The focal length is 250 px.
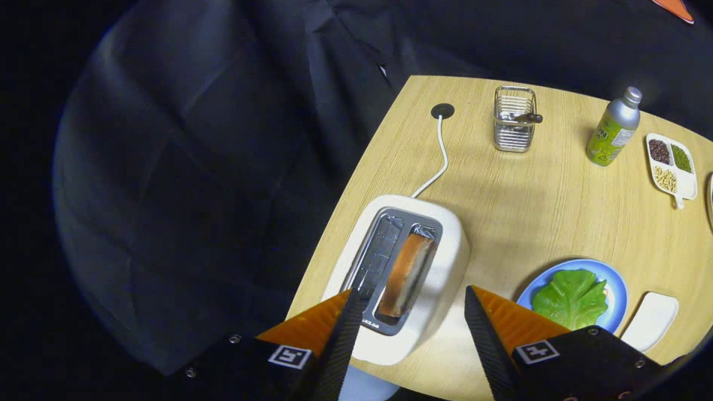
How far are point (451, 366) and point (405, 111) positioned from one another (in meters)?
0.631

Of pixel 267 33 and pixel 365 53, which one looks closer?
pixel 267 33

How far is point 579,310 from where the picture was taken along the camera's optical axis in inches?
7.97

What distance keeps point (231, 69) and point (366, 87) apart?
509 millimetres

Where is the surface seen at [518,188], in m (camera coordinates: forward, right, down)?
(0.362, 0.277, -0.023)

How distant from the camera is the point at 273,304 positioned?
0.697m

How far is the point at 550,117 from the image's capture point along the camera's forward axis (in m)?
0.371

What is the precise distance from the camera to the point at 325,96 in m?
0.790

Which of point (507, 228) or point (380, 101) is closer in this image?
point (507, 228)

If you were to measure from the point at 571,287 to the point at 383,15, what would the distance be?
0.947m

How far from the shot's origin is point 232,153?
604 millimetres

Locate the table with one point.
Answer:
(562, 212)

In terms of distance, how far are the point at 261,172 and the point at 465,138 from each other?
55.4cm

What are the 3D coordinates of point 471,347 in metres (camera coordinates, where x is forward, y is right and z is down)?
(0.292, 0.162, 0.272)

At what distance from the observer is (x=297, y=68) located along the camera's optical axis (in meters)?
0.678

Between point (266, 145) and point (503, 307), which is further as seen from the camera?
point (266, 145)

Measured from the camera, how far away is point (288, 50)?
2.021 ft

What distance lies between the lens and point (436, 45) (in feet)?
2.112

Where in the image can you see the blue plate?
[618, 295]

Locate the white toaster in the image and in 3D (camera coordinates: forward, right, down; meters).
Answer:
(404, 276), at (0.218, 0.042, 0.081)
